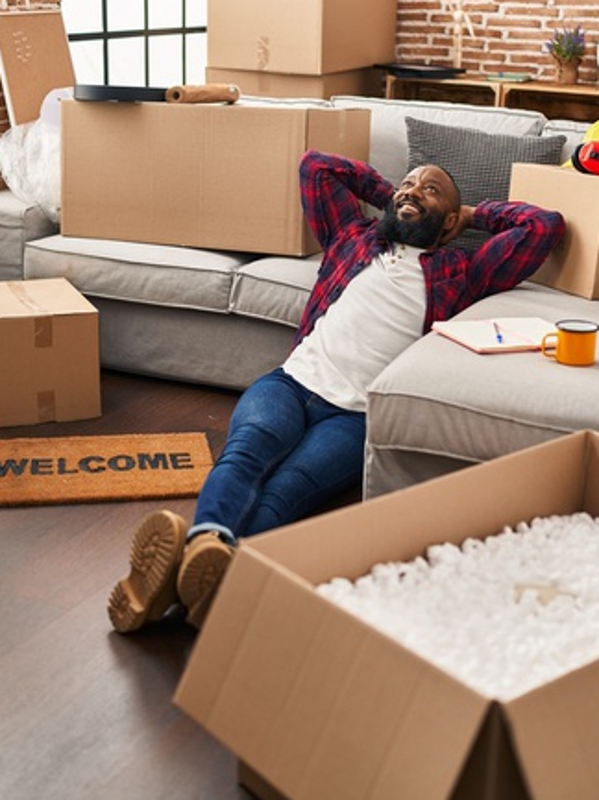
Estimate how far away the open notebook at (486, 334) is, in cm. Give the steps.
Endpoints: (434, 333), (556, 329)
Actual size ≈ 28.0 cm
Apparent size = sqrt((556 - 434)^2 + (333 - 329)^2) = 122 px
Focal length ≈ 1160 px
Depth = focal length * actual size / apparent size = 1160 * 28.0 / 122 = 266.2 cm
